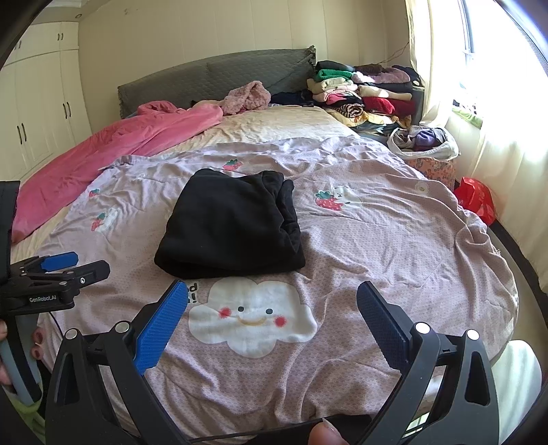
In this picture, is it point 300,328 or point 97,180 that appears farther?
point 97,180

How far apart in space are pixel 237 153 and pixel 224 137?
36.0 cm

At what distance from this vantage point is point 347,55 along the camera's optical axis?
1.72 m

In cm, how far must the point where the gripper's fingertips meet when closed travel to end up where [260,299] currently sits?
12.6

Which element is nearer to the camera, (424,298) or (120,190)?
(424,298)

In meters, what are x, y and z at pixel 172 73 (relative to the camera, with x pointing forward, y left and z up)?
(1.584, 1.045, 1.581)

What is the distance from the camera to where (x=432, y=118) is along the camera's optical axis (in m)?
1.14

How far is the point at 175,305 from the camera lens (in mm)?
96

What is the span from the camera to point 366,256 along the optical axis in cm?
27.9

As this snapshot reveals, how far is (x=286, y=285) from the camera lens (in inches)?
10.09

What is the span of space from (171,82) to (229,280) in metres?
2.29

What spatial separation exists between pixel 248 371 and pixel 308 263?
15.5cm

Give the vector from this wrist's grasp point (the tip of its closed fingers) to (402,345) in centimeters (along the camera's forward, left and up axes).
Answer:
(-7.2, -4.7, -0.9)

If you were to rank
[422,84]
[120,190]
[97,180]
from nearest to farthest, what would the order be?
[120,190], [97,180], [422,84]

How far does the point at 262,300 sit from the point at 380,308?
179 mm

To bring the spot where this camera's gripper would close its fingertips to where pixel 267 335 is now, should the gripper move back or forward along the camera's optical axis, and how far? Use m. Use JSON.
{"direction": "forward", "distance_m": 0.077}

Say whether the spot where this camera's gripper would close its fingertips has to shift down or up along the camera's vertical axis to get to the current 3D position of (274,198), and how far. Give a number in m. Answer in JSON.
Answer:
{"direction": "up", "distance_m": 0.076}

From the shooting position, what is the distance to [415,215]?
339mm

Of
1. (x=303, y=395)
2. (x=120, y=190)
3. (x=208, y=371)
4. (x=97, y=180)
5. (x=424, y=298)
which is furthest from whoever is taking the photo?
(x=97, y=180)

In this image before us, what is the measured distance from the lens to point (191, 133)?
39.80 inches

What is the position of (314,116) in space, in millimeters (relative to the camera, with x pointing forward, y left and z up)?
(1172, -266, 679)

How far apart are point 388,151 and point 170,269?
2.296 ft

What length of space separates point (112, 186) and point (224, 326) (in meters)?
0.67

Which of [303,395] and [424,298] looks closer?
[303,395]

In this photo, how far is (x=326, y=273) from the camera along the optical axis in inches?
10.15

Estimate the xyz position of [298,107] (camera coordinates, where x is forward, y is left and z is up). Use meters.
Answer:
(1.457, -0.208, 0.914)

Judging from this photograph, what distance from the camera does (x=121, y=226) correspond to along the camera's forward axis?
393 millimetres
